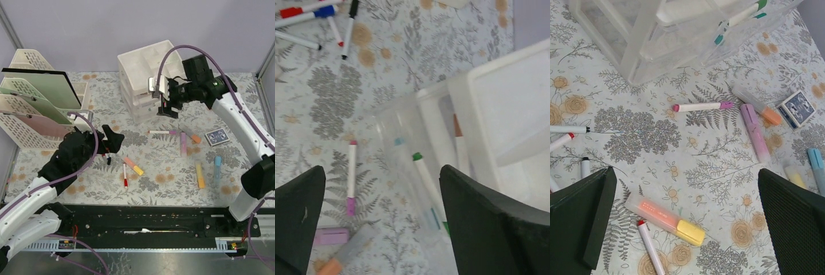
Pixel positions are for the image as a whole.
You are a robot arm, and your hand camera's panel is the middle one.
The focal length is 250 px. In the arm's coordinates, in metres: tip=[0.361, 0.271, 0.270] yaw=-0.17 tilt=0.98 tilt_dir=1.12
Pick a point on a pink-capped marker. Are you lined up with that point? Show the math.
Pink-capped marker: pixel (351, 177)
Going straight down, the gripper lands at: (320, 159)
Error right in the image: about 0.049 m
Error up in the image: about -0.030 m
Image right, in the arm's axes = (cos(yaw), sin(yaw)) = (cos(-0.17), sin(-0.17)) = (0.986, -0.169)
Image up, in the arm's axes = (-sin(yaw), cos(yaw)) = (0.169, 0.986)
Move = error right * image right + error up * image up = 0.049 * (0.986, -0.169) + (-0.030) * (0.169, 0.986) = (0.043, -0.038) m
Goal = tip + move = (0.361, 0.271) + (0.043, -0.038) = (0.404, 0.233) m
Length of the move = sqrt(0.043^2 + (-0.038)^2) = 0.057 m
Lined up (within 0.02 m)? 0.057 >= 0.02, so no
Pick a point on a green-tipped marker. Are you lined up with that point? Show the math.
Green-tipped marker: pixel (427, 175)
Going straight down, the gripper lands at: (320, 159)
Error right in the image: about 0.102 m
Error up in the image: about -0.016 m
Image right, in the arm's axes = (cos(yaw), sin(yaw)) = (cos(-0.17), sin(-0.17)) = (0.986, -0.169)
Image up, in the arm's axes = (-sin(yaw), cos(yaw)) = (0.169, 0.986)
Move = error right * image right + error up * image up = 0.102 * (0.986, -0.169) + (-0.016) * (0.169, 0.986) = (0.098, -0.033) m
Goal = tip + move = (0.361, 0.271) + (0.098, -0.033) = (0.459, 0.238) m
Length of the move = sqrt(0.098^2 + (-0.033)^2) = 0.103 m
Lined up (within 0.02 m)? 0.103 >= 0.02, so no
